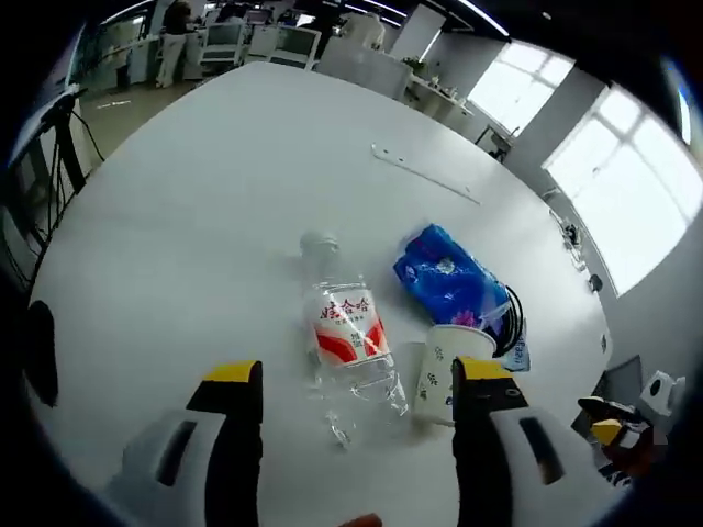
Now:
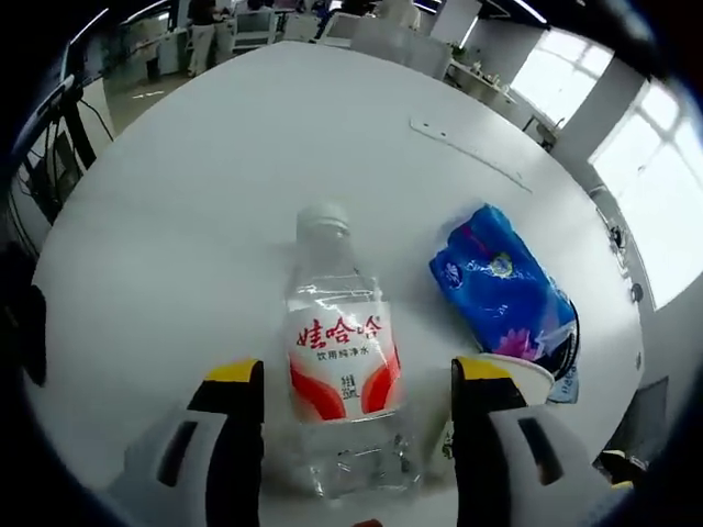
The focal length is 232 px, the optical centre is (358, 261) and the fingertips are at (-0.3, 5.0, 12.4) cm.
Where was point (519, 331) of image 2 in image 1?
[464, 312]
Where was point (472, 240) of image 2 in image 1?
[424, 250]
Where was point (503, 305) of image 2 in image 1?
[450, 293]
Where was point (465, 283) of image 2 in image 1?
[420, 279]
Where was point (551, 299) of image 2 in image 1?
[488, 287]
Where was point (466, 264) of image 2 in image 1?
[419, 265]
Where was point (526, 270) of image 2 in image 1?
[466, 267]
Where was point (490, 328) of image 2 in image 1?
[442, 311]
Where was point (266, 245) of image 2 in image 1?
[263, 258]
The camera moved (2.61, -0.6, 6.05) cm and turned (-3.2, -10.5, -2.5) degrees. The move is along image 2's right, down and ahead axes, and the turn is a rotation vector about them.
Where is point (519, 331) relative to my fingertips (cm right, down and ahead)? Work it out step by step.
In image 1: (464, 312)
Lens distortion: too large to triangulate
Estimated depth: about 13.9 cm
Right of the camera: about 12.2 cm
Down from the camera: about 5.3 cm
Offset = (right, down, depth) - fingertips = (12.2, 5.3, 13.9) - (-0.3, 5.0, 12.4) = (12.5, 0.3, 1.5) cm
Between the fingers? no
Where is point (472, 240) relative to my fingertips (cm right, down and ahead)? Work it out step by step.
In image 1: (424, 250)
Lens distortion: small
With the camera's turn undone = (424, 250) rotated by (3.2, 10.5, 2.5) degrees = (474, 240)
Disparity in x = 474 - 472 = 2 px, too small to triangulate
Estimated depth: about 14.6 cm
Right of the camera: about 7.9 cm
Down from the camera: about -1.4 cm
Offset = (right, down, depth) - fingertips = (7.9, -1.4, 14.6) - (-0.3, 5.0, 12.4) = (8.2, -6.4, 2.2) cm
Between the fingers? no
